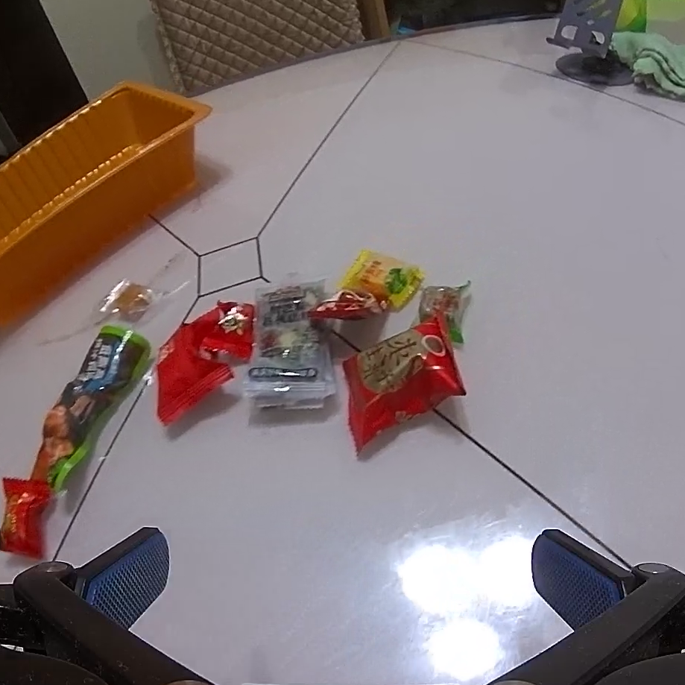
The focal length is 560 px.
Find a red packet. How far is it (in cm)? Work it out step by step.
Location: (402, 377)
Opposite edges: (349, 407), (453, 354)
Apparent size = sqrt((453 - 349)**2 + (407 - 354)**2) = 117 px
Physical size ~ 5.7 cm
Depth = focal length * physical size / apparent size = 560 * 5.7 / 117 = 27.3 cm
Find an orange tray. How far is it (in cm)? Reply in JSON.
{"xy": [129, 128], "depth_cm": 51.8}
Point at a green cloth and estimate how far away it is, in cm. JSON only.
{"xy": [668, 68], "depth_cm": 39.1}
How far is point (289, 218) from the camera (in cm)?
39.1
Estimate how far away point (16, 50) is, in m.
2.17
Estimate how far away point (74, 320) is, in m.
0.38
